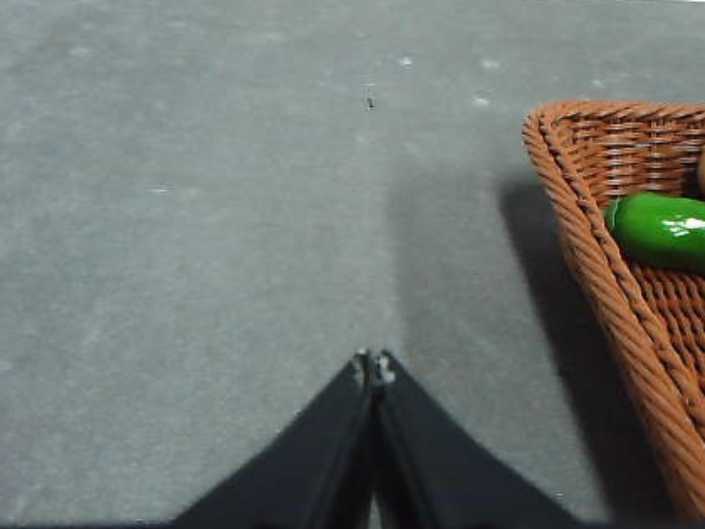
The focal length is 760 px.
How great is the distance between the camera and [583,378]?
0.302 m

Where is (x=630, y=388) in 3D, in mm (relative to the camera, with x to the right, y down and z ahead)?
(87, 39, 238)

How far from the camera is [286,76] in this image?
1.738 ft

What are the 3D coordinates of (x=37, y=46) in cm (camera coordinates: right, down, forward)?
(-22.6, -15.7, 55.0)

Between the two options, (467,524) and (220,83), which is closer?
(467,524)

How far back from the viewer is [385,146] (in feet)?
1.485

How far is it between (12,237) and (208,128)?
0.141 meters

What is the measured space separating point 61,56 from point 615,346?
1.458 feet

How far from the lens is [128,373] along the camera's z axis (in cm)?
29.2

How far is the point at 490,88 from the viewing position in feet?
1.749

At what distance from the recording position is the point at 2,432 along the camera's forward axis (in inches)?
10.56

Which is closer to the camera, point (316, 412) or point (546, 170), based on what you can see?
point (316, 412)

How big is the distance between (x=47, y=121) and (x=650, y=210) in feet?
1.114

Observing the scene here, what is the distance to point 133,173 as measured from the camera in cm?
41.1

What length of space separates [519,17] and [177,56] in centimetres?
30.4

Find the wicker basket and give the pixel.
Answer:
[697,375]

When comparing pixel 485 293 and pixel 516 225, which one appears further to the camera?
pixel 516 225

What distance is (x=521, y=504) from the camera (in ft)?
0.272
